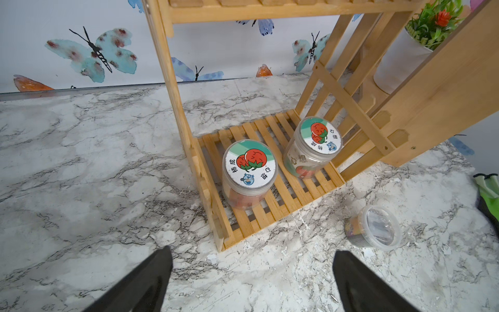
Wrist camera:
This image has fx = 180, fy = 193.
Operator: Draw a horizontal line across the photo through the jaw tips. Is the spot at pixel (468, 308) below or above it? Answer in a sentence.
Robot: In the photo, the spot at pixel (468, 308) is below the jaw tips.
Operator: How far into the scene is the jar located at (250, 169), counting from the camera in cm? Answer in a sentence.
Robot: The range from the camera to the jar located at (250, 169) is 25.1 centimetres.
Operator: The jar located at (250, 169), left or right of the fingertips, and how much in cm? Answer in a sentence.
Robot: To line the gripper up with the jar located at (250, 169), it needs to move 0.2 centimetres left.
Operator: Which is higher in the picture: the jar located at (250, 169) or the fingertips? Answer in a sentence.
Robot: The jar located at (250, 169) is higher in the picture.
